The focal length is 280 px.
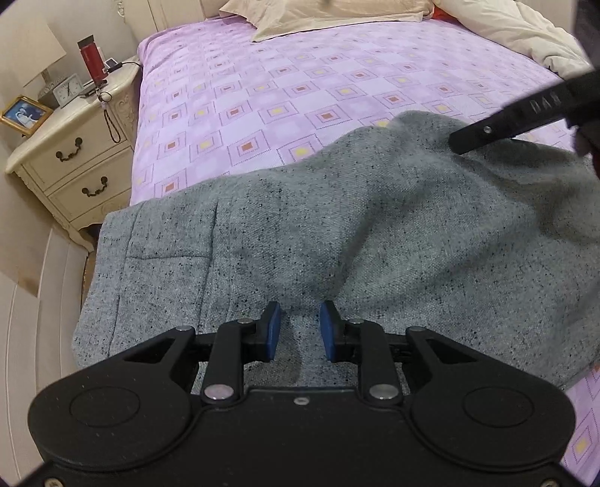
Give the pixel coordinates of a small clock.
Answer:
(67, 87)

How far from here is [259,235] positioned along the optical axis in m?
0.164

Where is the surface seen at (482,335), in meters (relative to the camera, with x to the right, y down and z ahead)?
(0.098, 0.050, 0.124)

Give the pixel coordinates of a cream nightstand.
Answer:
(71, 149)

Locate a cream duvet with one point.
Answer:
[525,33]

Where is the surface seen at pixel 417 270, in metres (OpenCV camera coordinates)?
(0.062, 0.014, 0.144)

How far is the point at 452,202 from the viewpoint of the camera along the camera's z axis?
0.166 metres

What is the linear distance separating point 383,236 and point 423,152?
8.4 cm

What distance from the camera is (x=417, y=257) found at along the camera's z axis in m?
0.150

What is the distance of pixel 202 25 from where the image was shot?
0.694 metres

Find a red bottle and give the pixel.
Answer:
(92, 58)

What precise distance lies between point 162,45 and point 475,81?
86.8 cm

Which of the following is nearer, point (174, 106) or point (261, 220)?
point (261, 220)

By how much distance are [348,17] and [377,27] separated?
0.109 m

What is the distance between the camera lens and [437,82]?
290 millimetres

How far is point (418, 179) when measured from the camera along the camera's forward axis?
172mm

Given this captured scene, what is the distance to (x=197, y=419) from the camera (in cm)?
5.0

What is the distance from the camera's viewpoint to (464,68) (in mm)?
330

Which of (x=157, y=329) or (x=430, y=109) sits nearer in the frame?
(x=157, y=329)

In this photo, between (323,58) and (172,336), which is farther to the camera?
(323,58)

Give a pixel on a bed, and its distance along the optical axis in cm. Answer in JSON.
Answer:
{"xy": [300, 86], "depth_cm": 30.3}

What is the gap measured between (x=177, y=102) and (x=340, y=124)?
0.262 m
